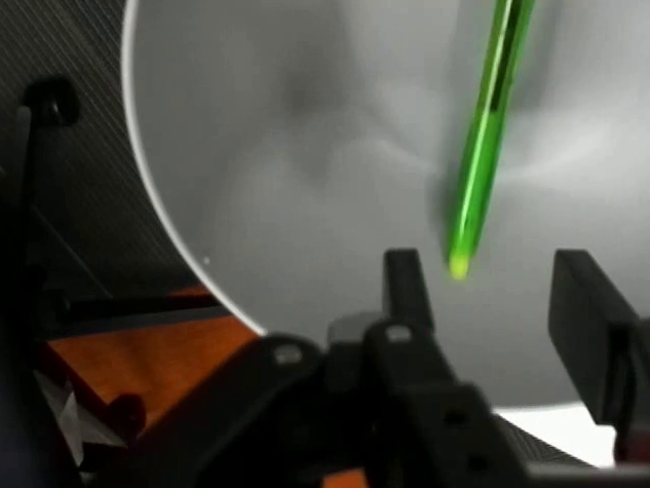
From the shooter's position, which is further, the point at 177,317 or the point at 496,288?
the point at 177,317

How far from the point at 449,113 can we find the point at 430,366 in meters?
0.130

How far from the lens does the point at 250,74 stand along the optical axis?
198mm

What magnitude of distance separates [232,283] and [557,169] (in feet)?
0.356

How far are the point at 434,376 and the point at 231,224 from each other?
10.2 cm

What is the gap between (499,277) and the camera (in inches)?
9.26

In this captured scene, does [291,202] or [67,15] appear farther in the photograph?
[67,15]

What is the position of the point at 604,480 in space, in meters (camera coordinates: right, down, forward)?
(0.035, 0.030, 0.095)

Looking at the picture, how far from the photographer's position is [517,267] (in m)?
0.236

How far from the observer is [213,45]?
178mm

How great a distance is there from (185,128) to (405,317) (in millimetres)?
77

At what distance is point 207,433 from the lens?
4.02 inches

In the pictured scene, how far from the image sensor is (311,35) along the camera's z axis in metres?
0.211

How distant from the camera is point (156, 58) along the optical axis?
0.515ft

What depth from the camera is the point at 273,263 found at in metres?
0.214

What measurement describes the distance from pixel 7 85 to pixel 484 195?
972mm

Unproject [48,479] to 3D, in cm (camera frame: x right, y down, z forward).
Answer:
(-28.2, 24.0, 78.9)

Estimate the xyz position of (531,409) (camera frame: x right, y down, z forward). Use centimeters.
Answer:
(5.8, 4.6, 21.0)

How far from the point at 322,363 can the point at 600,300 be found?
2.18 inches

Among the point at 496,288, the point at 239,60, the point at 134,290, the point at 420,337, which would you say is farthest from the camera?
the point at 134,290

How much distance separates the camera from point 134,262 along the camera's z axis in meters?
1.197

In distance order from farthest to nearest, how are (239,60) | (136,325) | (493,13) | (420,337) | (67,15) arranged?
(136,325) > (67,15) > (493,13) > (239,60) > (420,337)
